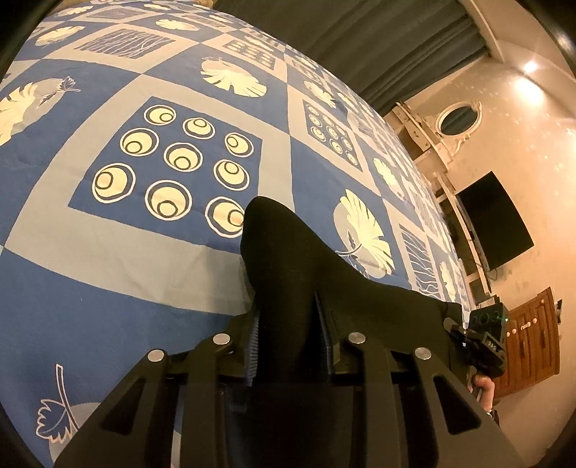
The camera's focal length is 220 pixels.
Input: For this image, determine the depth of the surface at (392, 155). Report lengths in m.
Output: 0.695
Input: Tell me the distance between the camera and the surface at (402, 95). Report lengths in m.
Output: 2.110
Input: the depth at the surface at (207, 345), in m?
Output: 0.071
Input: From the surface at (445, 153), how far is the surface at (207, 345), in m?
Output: 2.659
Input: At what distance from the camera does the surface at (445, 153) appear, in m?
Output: 1.828
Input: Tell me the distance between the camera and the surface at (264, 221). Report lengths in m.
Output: 0.113
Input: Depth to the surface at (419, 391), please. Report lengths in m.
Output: 0.047
